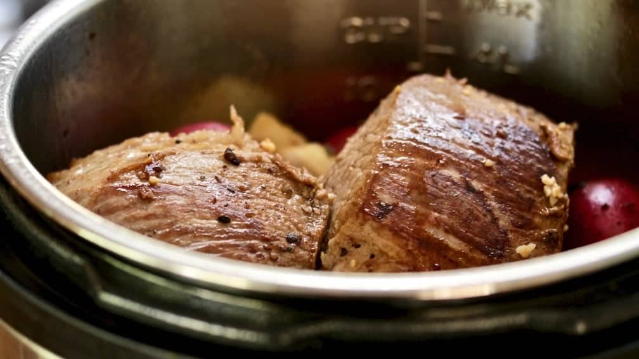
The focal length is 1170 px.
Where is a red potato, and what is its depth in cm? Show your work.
Location: (201, 127)
Edges: (170, 132), (229, 125)
Apparent size = √((229 − 170)² + (132 − 125)²) = 59 px
Real size ≈ 2.9 cm
Distance from the camera = focal length × real size ÷ apparent size = 1170 × 2.9 ÷ 59 = 57.5 cm
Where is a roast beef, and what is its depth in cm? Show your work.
Location: (205, 196)
Edges: (50, 175), (326, 219)
Apparent size = √((326 − 50)² + (219 − 175)²) = 279 px
Real size ≈ 10.5 cm
Distance from the camera = focal length × real size ÷ apparent size = 1170 × 10.5 ÷ 279 = 44.0 cm
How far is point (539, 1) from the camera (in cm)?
56.7
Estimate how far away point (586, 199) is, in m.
0.519
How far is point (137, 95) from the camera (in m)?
0.558
